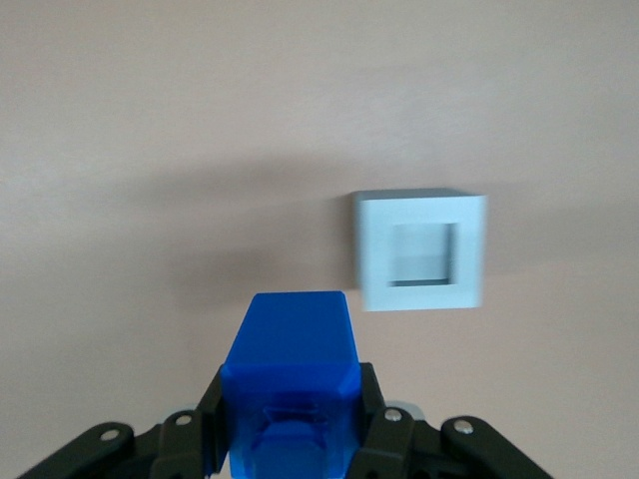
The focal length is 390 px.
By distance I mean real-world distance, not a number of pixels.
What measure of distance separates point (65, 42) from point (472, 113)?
37.5 cm

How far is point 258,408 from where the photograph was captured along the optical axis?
0.407ft

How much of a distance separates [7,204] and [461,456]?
0.448 meters

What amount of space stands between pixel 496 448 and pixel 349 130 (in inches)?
12.16

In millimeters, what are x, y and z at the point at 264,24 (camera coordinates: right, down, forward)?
(-53, -192, 340)

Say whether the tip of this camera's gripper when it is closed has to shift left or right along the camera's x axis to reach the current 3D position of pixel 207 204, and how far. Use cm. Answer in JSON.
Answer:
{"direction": "left", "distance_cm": 10.3}

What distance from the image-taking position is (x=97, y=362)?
0.404 meters

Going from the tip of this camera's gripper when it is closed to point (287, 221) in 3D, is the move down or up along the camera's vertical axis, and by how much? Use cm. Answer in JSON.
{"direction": "up", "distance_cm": 7.2}

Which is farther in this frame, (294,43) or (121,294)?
(121,294)

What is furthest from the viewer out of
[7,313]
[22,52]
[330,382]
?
[7,313]

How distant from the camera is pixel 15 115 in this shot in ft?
1.159

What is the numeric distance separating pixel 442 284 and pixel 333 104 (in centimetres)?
18.8

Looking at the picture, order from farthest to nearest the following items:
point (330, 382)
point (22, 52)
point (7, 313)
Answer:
point (7, 313) > point (22, 52) > point (330, 382)

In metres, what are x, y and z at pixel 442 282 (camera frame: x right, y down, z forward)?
(0.096, 0.034, 0.309)

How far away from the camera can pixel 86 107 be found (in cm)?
35.2

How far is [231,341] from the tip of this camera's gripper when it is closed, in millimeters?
266

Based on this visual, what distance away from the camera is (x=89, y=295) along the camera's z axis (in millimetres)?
389

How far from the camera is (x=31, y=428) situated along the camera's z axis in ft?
1.375

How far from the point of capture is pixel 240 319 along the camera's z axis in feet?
1.298

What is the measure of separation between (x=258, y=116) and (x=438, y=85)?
16.8 cm

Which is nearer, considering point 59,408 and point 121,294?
point 121,294

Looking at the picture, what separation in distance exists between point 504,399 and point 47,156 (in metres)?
0.528

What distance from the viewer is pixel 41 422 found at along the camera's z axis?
16.45 inches

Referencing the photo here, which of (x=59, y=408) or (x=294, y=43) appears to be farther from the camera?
(x=59, y=408)

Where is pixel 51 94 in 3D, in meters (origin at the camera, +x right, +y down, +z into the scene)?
(-0.250, -0.134, 0.350)

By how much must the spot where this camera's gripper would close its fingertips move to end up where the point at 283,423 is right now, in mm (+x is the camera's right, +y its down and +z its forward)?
(-3, 4, -35)

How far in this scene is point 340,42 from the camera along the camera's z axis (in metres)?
0.343
